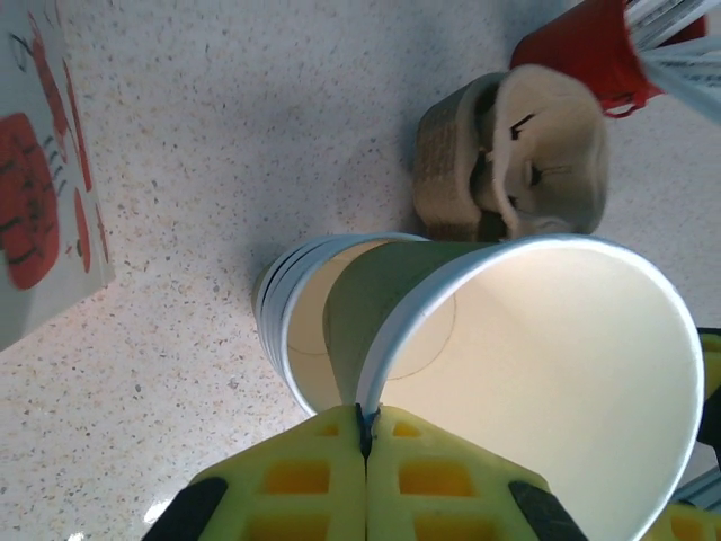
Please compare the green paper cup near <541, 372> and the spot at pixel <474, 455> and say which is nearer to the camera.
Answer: the spot at pixel <474, 455>
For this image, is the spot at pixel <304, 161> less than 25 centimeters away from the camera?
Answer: no
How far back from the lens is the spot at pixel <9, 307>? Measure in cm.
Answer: 10.0 centimeters
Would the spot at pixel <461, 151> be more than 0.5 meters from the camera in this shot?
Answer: no
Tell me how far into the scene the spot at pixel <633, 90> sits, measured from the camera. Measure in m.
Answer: 0.330 meters
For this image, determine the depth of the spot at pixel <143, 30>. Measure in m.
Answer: 0.293 meters
